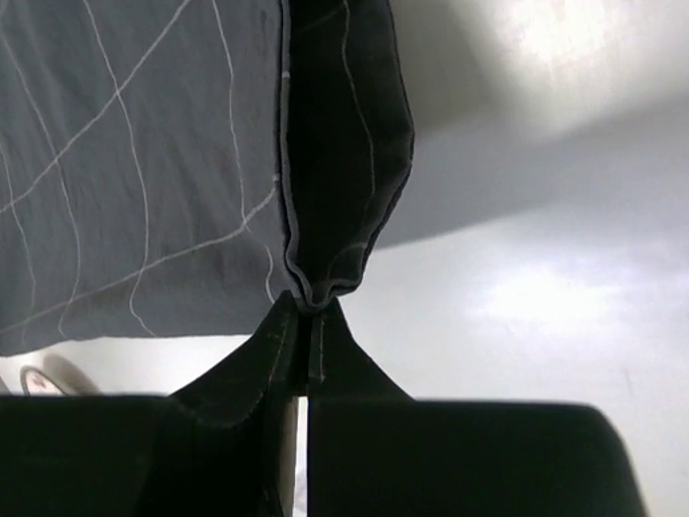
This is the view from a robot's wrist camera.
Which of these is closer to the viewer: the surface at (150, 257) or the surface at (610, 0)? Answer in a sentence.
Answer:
Between the surface at (150, 257) and the surface at (610, 0), the one that comes first in depth is the surface at (610, 0).
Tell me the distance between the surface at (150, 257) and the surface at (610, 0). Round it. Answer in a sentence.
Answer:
distance from the surface at (150, 257) to the surface at (610, 0) is roughly 23 centimetres
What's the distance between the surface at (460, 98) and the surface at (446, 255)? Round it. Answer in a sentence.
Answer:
A string stretched from the surface at (460, 98) to the surface at (446, 255) would measure 6 centimetres.
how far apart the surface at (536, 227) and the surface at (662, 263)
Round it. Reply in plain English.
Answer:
Straight-line distance, the surface at (536, 227) to the surface at (662, 263): 4 centimetres.
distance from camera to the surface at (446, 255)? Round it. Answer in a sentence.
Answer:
The surface at (446, 255) appears at a camera distance of 20 centimetres.
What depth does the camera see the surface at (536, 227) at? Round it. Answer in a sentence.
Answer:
In this image, the depth of the surface at (536, 227) is roughly 17 centimetres.
